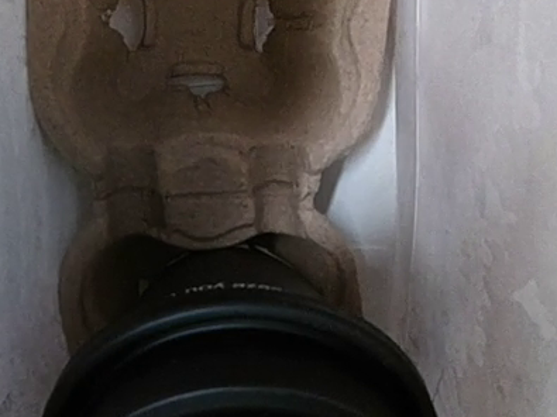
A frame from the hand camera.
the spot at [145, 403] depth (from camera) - 8cm
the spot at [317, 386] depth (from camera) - 8cm
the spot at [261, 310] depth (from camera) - 9cm
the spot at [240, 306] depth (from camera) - 9cm
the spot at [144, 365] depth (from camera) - 9cm
